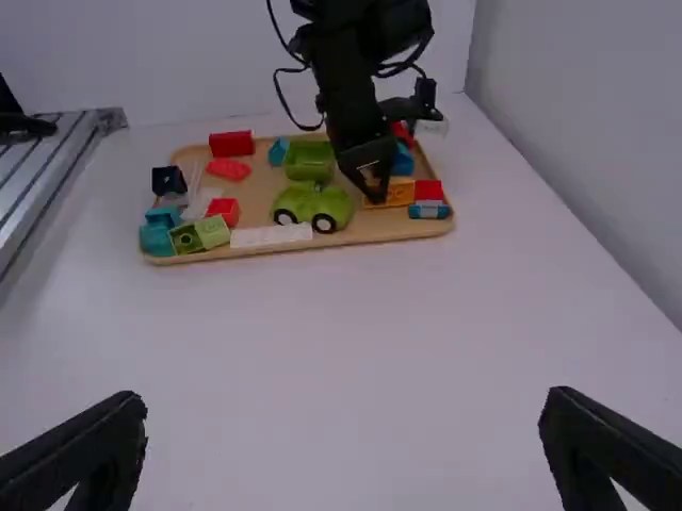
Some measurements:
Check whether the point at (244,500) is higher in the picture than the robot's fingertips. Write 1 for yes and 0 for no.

0.

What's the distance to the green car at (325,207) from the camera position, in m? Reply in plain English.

The distance from the camera to the green car at (325,207) comes out to 0.493m.

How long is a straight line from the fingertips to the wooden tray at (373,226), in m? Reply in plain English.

Straight-line range from the fingertips to the wooden tray at (373,226): 0.421m.

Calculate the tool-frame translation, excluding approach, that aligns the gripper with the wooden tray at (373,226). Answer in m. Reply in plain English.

Aligning the claw with the wooden tray at (373,226) in the end effector's frame takes 0.035m right and 0.111m down.

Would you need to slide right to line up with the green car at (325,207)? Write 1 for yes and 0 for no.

0

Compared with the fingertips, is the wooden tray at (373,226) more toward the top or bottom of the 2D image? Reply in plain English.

The wooden tray at (373,226) is nearer the top of the 2D image than the fingertips.

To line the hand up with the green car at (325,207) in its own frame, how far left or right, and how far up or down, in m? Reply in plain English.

The sideways and vertical offset from the gripper's axis to the green car at (325,207) is 0.022m left and 0.086m down.

